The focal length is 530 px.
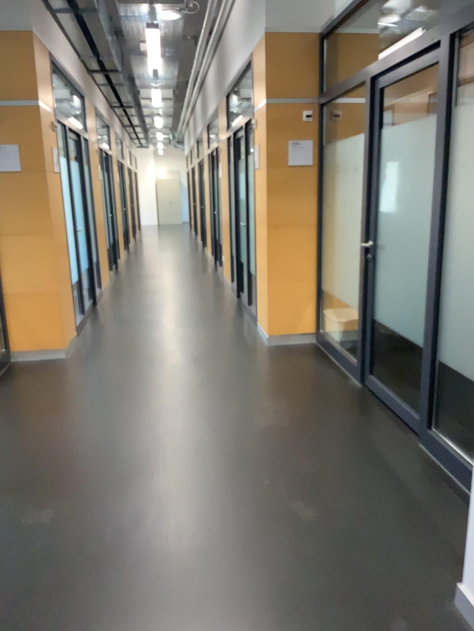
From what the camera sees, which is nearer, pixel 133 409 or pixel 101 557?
pixel 101 557

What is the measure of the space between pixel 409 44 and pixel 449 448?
2.09 m

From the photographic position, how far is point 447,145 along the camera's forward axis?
2502mm

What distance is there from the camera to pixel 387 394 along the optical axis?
136 inches

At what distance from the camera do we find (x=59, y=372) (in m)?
4.29

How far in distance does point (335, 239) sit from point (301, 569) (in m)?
3.17

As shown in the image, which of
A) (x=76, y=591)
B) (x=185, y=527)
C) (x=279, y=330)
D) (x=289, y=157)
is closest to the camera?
(x=76, y=591)

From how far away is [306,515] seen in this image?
2.33m

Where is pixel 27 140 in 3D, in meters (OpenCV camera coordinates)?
(-1.71, -1.41, 4.33)

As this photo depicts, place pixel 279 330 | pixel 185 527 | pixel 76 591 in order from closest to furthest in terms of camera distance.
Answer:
pixel 76 591 < pixel 185 527 < pixel 279 330

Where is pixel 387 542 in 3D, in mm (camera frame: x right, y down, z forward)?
(601, 921, 2139)

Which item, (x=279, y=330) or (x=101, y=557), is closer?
(x=101, y=557)

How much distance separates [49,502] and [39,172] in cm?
294

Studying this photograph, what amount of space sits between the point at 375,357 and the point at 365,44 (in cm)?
232

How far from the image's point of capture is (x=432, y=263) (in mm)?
2668

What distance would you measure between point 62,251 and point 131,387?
1.50 metres

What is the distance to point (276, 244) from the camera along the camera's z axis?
4.68m

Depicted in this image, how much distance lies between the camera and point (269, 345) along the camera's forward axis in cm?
486

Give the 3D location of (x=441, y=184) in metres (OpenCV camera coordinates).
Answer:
(0.97, -0.61, 2.54)

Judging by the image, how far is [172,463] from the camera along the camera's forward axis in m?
2.79

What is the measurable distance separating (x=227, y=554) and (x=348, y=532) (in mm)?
515

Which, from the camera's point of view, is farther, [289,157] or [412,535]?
[289,157]

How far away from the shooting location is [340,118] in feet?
13.7
